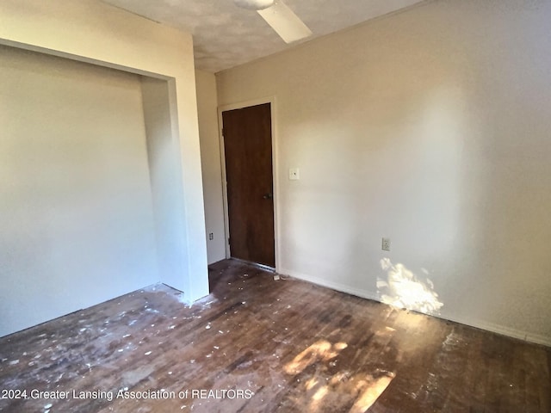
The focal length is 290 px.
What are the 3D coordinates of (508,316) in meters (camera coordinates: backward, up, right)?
(-2.10, -0.80, 1.71)

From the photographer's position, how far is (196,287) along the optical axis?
2824mm

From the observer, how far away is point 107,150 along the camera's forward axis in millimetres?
2748

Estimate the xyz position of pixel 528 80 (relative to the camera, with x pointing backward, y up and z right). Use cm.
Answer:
(-188, 83, 166)

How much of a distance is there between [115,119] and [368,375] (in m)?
3.02

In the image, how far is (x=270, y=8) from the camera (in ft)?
6.17

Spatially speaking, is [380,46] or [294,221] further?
[294,221]

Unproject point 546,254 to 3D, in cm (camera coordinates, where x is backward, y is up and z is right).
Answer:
(-194, -32, 183)

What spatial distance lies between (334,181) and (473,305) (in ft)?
4.99

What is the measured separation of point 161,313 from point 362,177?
222 centimetres

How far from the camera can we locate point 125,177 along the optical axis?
2.90 m

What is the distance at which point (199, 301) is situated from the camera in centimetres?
279

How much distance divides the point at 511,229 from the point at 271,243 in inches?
90.1

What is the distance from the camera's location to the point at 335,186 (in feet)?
9.35

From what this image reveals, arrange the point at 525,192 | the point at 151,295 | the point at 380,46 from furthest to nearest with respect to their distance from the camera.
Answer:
1. the point at 151,295
2. the point at 380,46
3. the point at 525,192

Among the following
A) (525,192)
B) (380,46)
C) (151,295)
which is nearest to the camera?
(525,192)

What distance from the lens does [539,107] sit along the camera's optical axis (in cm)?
187

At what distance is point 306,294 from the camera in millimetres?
2885

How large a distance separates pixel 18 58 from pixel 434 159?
331cm

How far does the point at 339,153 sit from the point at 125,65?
6.38 feet

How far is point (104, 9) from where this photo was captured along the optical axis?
2035 millimetres

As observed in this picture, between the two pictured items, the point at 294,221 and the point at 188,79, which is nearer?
the point at 188,79

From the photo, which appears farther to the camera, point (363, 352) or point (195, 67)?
point (195, 67)
